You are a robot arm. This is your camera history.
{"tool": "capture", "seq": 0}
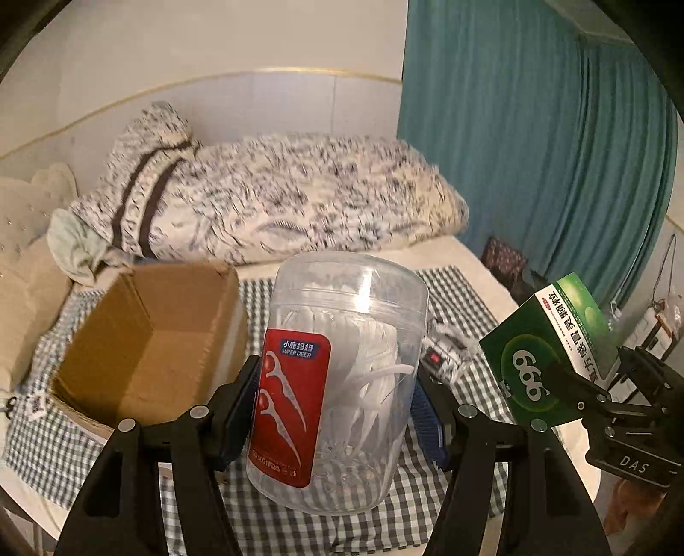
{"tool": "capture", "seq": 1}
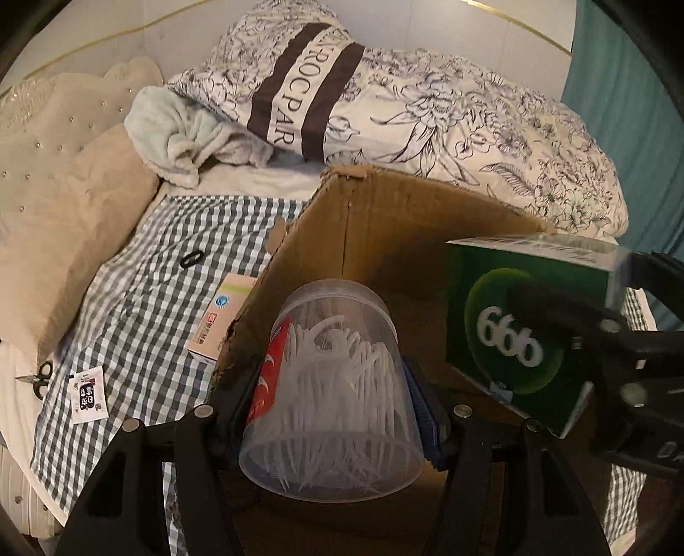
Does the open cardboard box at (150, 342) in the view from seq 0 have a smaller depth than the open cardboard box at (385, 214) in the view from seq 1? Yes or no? no
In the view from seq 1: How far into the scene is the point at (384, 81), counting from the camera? 315 mm
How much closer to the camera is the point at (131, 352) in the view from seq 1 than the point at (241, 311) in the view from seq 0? 142 mm
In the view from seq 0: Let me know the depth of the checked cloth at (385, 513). 229 mm
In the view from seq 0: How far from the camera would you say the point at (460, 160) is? 1279 mm
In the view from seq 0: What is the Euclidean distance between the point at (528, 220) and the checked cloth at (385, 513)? 2175 mm
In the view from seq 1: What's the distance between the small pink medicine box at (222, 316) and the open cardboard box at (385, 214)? 194 mm
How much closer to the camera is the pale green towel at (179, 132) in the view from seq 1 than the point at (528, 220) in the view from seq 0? 1190 mm
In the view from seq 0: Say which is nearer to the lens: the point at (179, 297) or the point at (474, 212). the point at (179, 297)
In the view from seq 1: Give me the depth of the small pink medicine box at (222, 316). 263 mm
